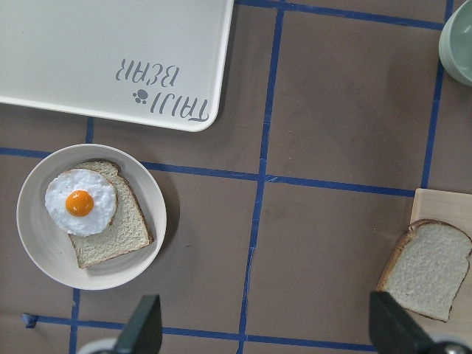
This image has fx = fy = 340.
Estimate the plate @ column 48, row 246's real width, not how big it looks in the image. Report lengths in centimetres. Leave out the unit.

19.8

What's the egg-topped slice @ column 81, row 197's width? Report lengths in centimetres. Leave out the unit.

9.4

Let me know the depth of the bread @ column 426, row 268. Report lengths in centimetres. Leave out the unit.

48.1

